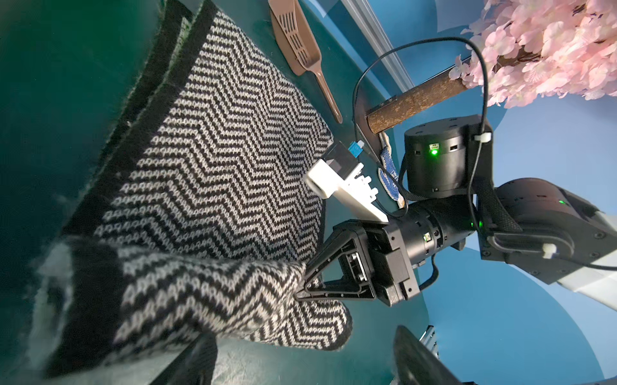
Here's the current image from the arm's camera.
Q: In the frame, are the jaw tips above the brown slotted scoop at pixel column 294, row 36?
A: No
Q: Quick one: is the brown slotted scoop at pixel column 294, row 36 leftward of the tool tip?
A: Yes
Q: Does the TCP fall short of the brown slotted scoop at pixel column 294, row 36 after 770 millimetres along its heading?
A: No
